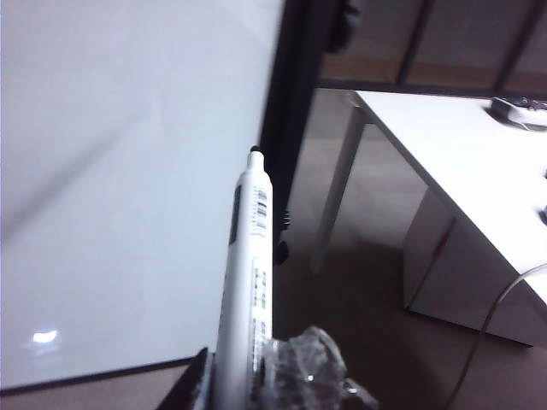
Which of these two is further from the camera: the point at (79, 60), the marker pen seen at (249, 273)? Ranking the point at (79, 60) and the marker pen seen at (249, 273) by depth, the farther comes out as the point at (79, 60).
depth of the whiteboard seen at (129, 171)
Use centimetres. The range from the camera to the whiteboard seen at (129, 171) is 32.8 cm.
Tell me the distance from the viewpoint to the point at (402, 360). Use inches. From the lens, the point at (402, 360) is about 55.2 in away.
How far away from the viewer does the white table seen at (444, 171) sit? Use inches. Along the camera's viewing axis, the white table seen at (444, 171) is 36.4 in out.
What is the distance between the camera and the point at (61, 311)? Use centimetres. The depth of the point at (61, 311) is 40.6 cm.
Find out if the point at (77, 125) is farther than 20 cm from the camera yes
